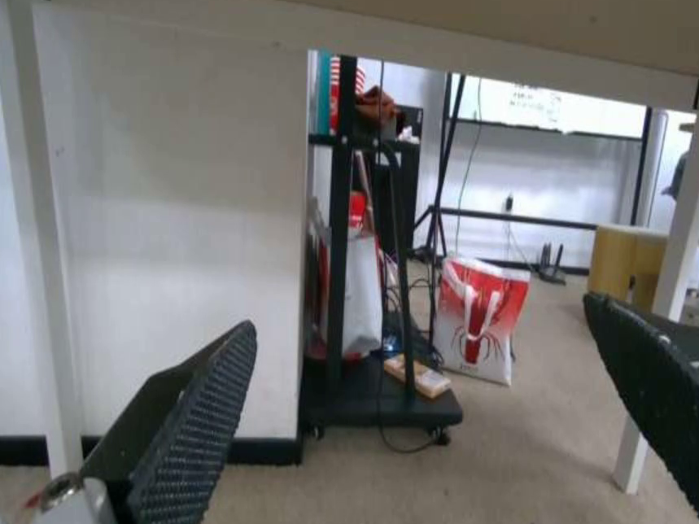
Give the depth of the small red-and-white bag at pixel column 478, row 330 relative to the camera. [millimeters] 1327 mm or so.
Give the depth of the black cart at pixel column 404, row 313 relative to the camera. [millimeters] 999 mm or so.
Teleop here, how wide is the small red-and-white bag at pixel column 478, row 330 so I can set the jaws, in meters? I'd say 0.266 m.
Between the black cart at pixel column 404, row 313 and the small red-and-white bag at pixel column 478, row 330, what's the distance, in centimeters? The distance is about 42.6 cm.
